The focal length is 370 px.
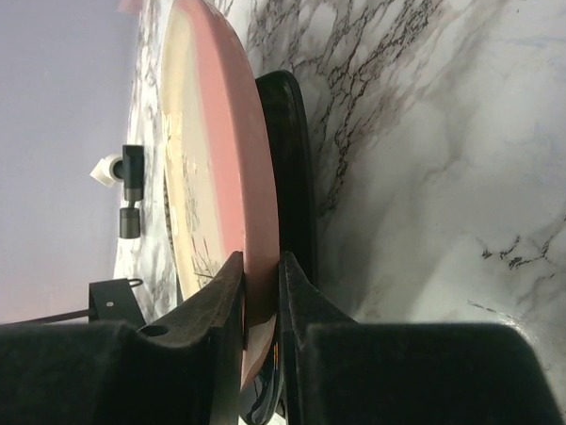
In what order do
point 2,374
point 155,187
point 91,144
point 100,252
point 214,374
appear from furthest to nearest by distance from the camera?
point 100,252 → point 91,144 → point 155,187 → point 214,374 → point 2,374

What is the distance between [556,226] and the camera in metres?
0.119

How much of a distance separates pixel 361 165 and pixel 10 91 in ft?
1.648

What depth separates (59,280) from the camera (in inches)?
27.43

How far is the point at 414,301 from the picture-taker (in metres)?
0.165

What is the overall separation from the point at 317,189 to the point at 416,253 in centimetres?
7.1

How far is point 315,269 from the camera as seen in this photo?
7.22 inches

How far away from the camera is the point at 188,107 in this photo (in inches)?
9.64

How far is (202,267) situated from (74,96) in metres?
0.413

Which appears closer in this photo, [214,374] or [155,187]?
[214,374]

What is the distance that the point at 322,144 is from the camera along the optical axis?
8.16 inches

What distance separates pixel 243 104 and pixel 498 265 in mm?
108

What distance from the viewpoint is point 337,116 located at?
0.196 m

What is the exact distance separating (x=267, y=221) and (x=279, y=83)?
9.7 centimetres

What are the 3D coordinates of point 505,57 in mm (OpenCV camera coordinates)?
(78, -54, 128)

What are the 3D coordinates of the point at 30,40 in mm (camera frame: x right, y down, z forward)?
(-311, -212, 447)

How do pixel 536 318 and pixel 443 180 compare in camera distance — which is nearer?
pixel 536 318

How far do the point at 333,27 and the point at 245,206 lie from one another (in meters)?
0.128

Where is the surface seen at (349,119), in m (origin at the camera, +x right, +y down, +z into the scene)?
(0.034, -0.048, 0.189)

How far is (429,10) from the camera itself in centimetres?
15.0

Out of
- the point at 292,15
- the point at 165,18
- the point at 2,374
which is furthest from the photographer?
the point at 165,18

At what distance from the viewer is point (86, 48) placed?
18.92 inches

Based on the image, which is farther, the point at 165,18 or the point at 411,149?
the point at 165,18
